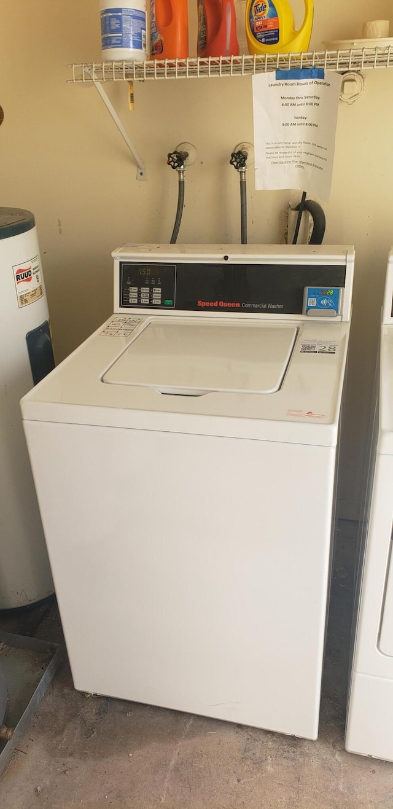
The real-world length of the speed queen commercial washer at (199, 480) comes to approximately 1.02 m.
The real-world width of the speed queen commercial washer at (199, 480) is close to 0.66 m.
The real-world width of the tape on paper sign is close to 0.02 m.
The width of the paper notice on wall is 0.19 m.
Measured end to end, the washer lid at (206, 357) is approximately 0.42 m.
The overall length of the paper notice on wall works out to 0.28 m.
